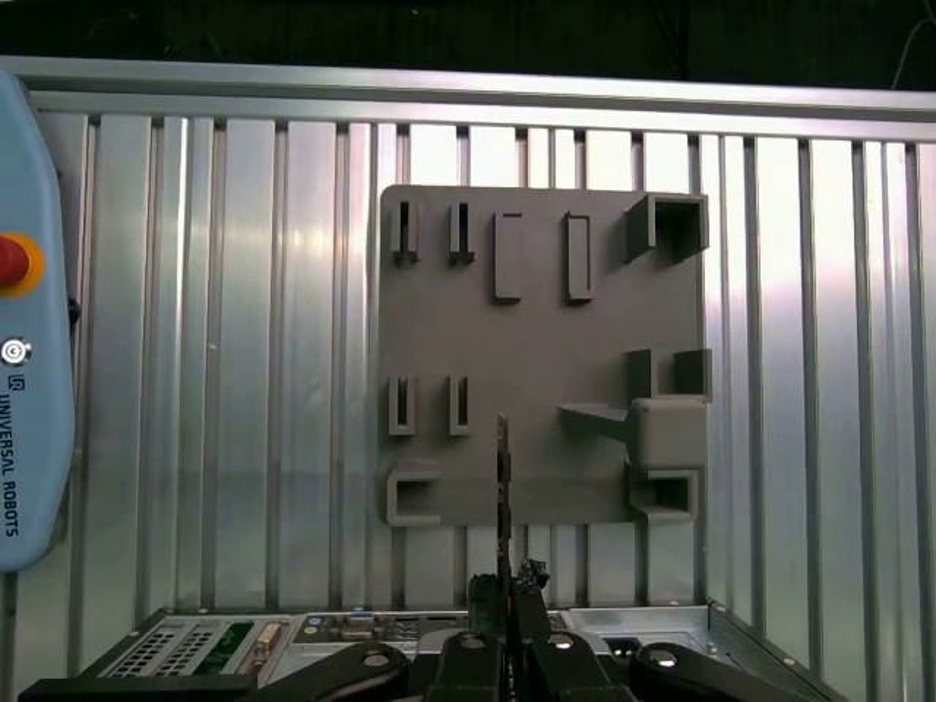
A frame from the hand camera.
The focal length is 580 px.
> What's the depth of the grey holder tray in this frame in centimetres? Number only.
37.4
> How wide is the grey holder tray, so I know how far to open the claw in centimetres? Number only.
20.0
